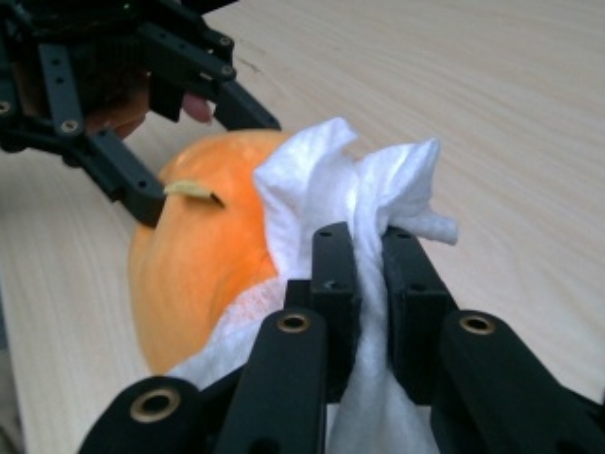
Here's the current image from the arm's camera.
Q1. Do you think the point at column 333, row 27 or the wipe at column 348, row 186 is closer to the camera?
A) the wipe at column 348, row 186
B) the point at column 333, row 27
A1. A)

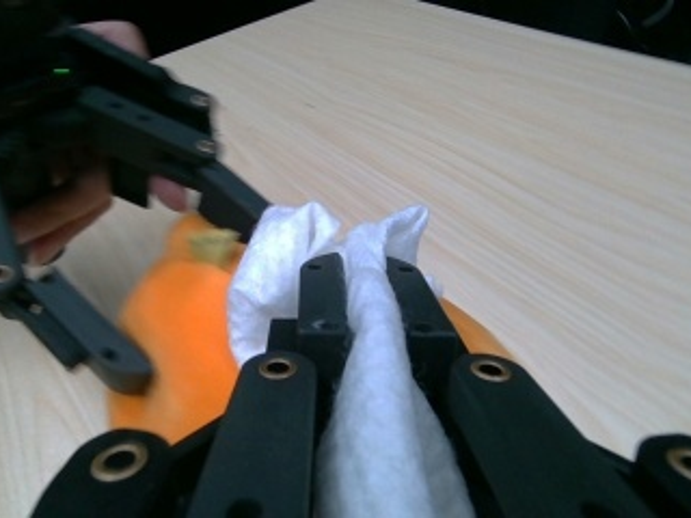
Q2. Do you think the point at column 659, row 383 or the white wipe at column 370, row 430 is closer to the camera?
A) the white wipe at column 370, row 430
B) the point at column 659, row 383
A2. A)

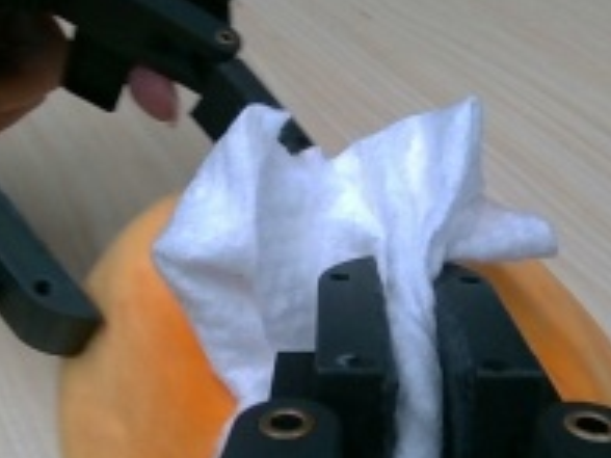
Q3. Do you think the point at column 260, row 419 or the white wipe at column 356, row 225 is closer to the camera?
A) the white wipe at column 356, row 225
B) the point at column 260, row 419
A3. B)

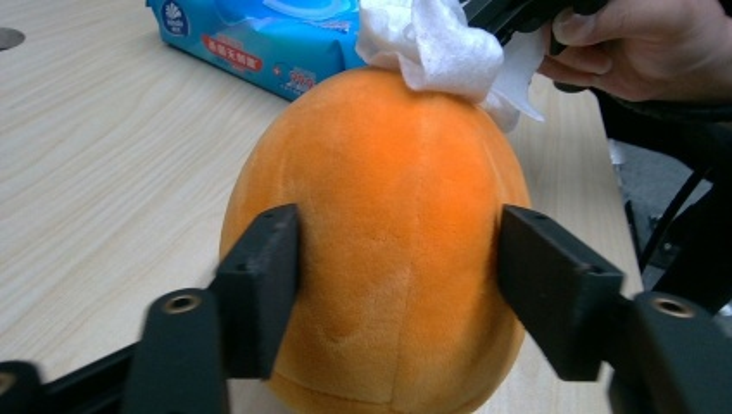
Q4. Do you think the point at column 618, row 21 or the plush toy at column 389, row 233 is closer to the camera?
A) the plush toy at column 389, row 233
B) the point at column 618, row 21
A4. A)

